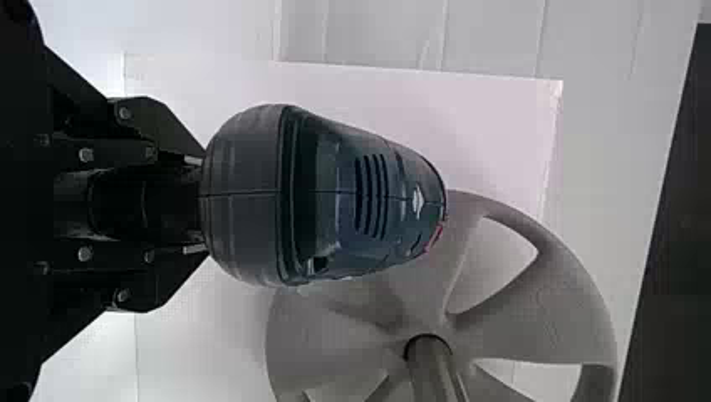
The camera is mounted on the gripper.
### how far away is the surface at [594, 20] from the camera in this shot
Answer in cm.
85.0

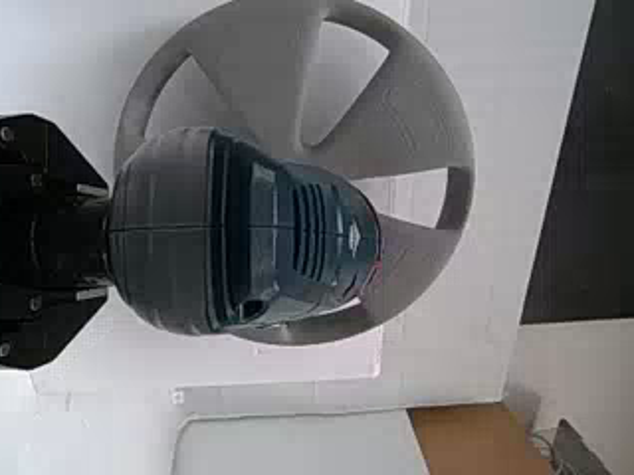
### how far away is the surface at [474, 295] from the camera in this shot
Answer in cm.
120.0

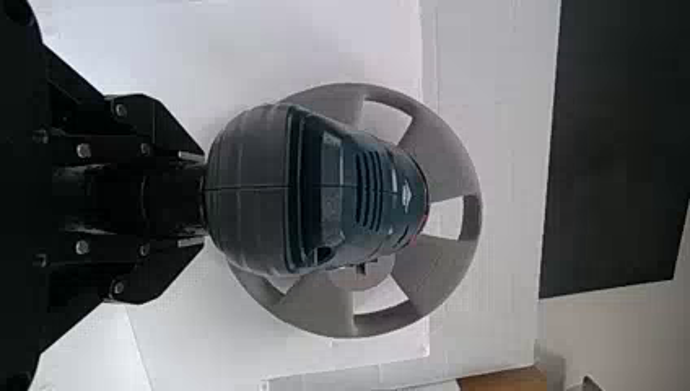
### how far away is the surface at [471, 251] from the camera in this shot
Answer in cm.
37.9

